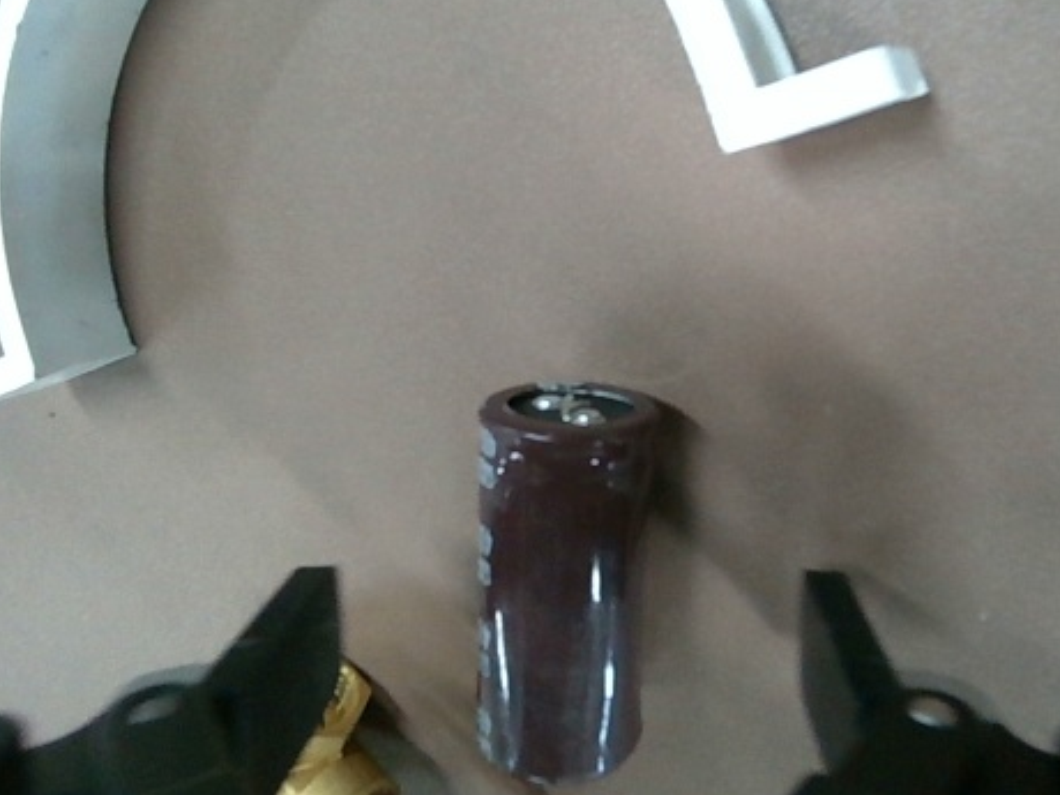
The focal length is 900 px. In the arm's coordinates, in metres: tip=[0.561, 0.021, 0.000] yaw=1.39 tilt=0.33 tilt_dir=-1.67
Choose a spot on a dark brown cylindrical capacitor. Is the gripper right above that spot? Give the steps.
Dark brown cylindrical capacitor: at (563, 448)
Spot straight below the gripper: (568, 628)
Error right in the image ~ 0.009 m
Error up in the image ~ 0.041 m
Image right, in the arm's axes = (cos(yaw), sin(yaw)) = (cos(1.39), sin(1.39)) = (0.180, 0.984)
Image up, in the arm's axes = (-sin(yaw), cos(yaw)) = (-0.984, 0.180)
Move = error right * image right + error up * image up = 0.009 * (0.180, 0.984) + 0.041 * (-0.984, 0.180) = (-0.039, 0.016) m
Goal = tip + move = (0.561, 0.021) + (-0.039, 0.016) = (0.522, 0.037) m
Length of the move = sqrt((-0.039)**2 + 0.016**2) = 0.042 m
Lined up (within 0.02 m)? 0.042 >= 0.02, so no
